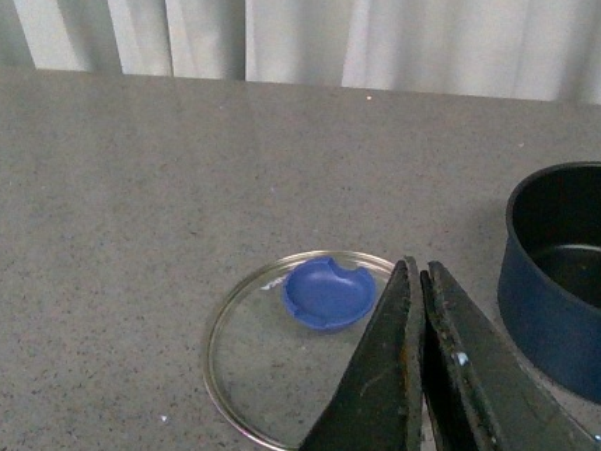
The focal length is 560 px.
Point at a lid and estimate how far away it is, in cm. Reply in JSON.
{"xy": [273, 370], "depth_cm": 36.5}
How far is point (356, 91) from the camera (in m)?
0.738
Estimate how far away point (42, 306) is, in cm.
41.1
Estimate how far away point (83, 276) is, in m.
0.438
